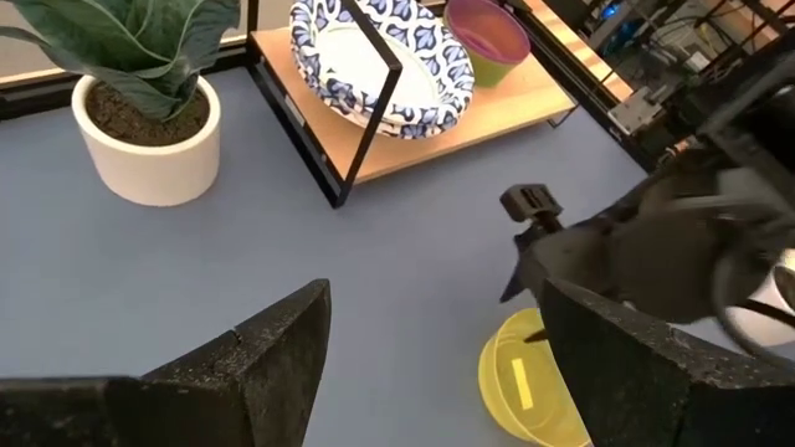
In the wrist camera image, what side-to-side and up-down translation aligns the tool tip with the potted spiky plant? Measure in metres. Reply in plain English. Approximately 0.150 m left and 0.075 m up.
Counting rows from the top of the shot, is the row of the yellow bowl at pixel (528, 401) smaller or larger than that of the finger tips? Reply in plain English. The row number is larger for the yellow bowl at pixel (528, 401).
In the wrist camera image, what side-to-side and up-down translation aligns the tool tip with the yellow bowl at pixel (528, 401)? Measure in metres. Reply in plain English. Approximately 0.108 m right and 0.225 m down.
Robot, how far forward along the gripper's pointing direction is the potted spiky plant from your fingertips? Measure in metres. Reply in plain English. Estimated 0.136 m.
